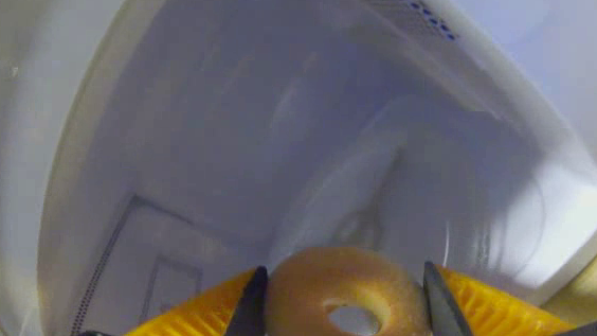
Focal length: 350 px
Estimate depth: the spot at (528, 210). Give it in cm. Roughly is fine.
Depth: 14 cm.
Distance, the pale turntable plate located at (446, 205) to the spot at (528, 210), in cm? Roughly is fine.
roughly 5 cm
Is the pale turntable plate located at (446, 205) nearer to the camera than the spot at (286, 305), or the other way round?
The spot at (286, 305) is in front.
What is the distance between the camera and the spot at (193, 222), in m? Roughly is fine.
The spot at (193, 222) sits about 0.28 m away.
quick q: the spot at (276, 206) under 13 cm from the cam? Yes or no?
No.
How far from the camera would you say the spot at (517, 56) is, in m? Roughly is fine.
It's about 0.06 m away.
